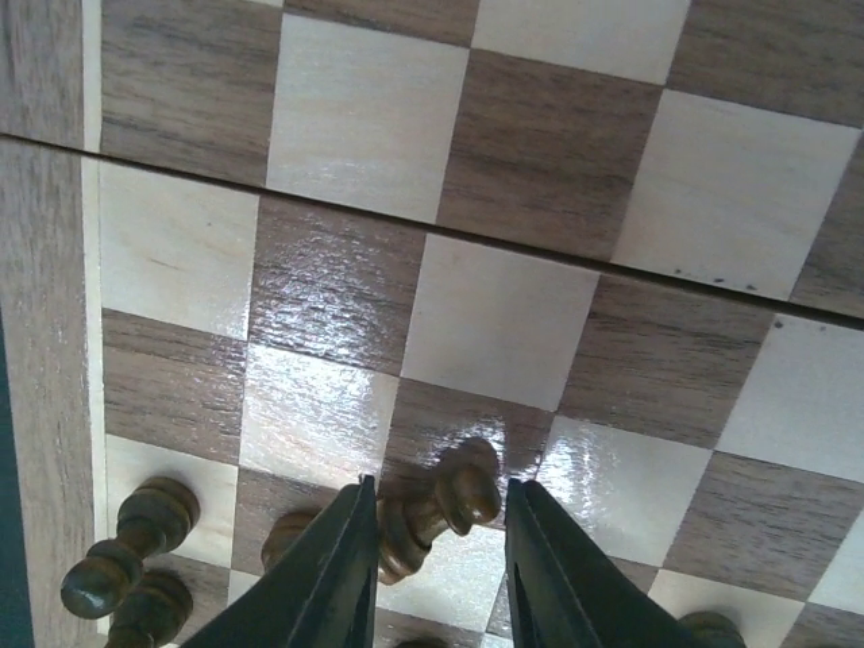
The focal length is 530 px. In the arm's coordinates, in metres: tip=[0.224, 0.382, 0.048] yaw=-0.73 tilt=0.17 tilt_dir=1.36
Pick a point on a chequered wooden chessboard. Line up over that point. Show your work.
Chequered wooden chessboard: at (301, 344)
Spot straight below the gripper: (445, 482)
Offset right in the picture ≈ -0.028 m
Offset up in the picture ≈ 0.027 m
Picture right, in the arm's axes = (cos(yaw), sin(yaw)) = (cos(-0.73), sin(-0.73)) = (0.745, -0.667)
Picture up, in the arm's axes = (-sin(yaw), cos(yaw)) = (0.667, 0.745)
Move = offset right × picture right + offset up × picture up = -0.028 × (0.745, -0.667) + 0.027 × (0.667, 0.745) = (-0.003, 0.039) m
Target = tip + move = (0.224, 0.382) + (-0.003, 0.039) = (0.221, 0.421) m
Distance to move = √((-0.003)² + 0.039²) = 0.039 m
Already lined up (within 0.02 m)? 0.039 ≥ 0.02, so no
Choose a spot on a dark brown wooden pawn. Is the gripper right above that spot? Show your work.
Dark brown wooden pawn: at (157, 516)
Spot straight below the gripper: (445, 482)
Offset right in the picture ≈ -0.060 m
Offset up in the picture ≈ -0.009 m
Picture right, in the arm's axes = (cos(yaw), sin(yaw)) = (cos(-0.73), sin(-0.73)) = (0.745, -0.667)
Picture up, in the arm's axes = (-sin(yaw), cos(yaw)) = (0.667, 0.745)
Move = offset right × picture right + offset up × picture up = -0.060 × (0.745, -0.667) + (-0.009) × (0.667, 0.745) = (-0.051, 0.033) m
Target = tip + move = (0.224, 0.382) + (-0.051, 0.033) = (0.173, 0.415) m
Distance to move = √((-0.051)² + 0.033²) = 0.061 m
Lined up (within 0.02 m)? 0.061 ≥ 0.02, so no
